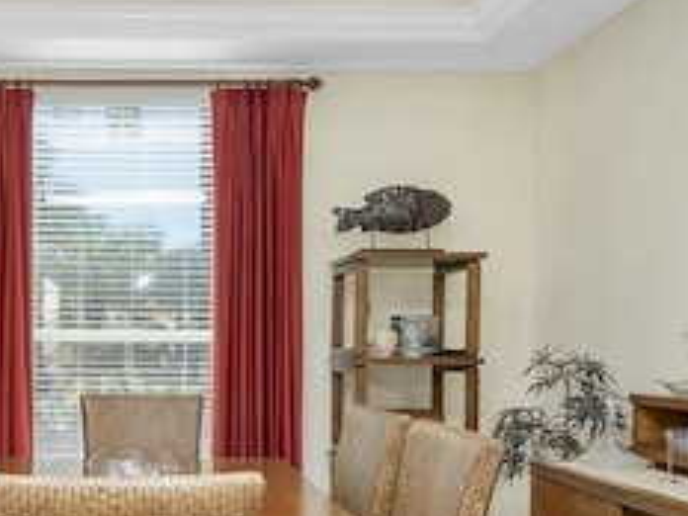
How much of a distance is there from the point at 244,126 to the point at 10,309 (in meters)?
1.49

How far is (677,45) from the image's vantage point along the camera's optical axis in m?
3.71

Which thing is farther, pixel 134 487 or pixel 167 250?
pixel 167 250

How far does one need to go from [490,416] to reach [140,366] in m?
1.84

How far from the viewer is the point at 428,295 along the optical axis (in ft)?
15.0

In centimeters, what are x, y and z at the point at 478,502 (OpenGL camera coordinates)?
(27, -52, -183)

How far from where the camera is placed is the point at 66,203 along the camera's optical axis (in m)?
4.22

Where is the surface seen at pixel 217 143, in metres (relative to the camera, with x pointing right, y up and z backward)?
(-0.65, 0.55, -4.27)

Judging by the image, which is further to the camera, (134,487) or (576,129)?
(576,129)

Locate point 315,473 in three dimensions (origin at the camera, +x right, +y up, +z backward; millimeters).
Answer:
(-156, -1123, -4320)

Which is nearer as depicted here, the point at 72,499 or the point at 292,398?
the point at 72,499

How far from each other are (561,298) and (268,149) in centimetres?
159

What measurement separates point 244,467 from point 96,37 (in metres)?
2.10

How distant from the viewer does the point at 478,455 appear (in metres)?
1.88

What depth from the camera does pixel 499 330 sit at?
4.64 meters

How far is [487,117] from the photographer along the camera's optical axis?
15.5 feet

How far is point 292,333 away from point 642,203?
5.20 ft

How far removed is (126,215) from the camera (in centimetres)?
429

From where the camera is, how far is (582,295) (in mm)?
4234

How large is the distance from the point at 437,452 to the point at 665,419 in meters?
1.51

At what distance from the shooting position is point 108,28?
150 inches
